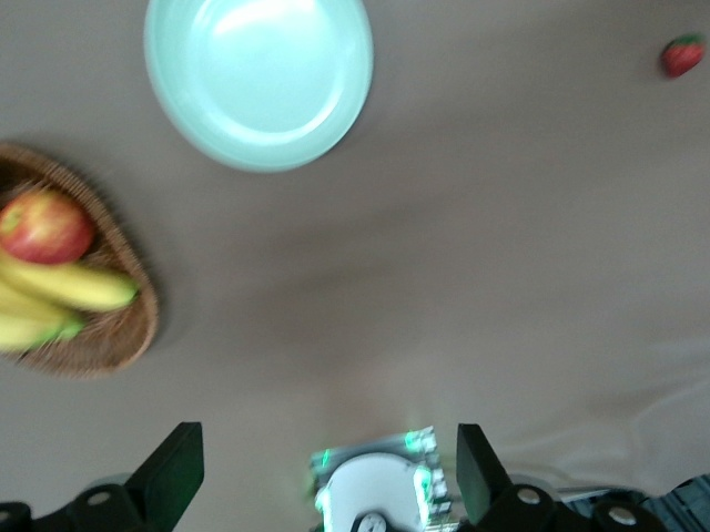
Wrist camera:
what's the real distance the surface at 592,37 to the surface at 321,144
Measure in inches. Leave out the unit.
11.4
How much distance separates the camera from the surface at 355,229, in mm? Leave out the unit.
494
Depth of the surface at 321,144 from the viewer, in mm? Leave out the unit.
430
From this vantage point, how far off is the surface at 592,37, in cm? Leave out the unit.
42.3
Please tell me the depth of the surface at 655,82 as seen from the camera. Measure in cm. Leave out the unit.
44.7
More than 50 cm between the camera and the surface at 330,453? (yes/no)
Yes.
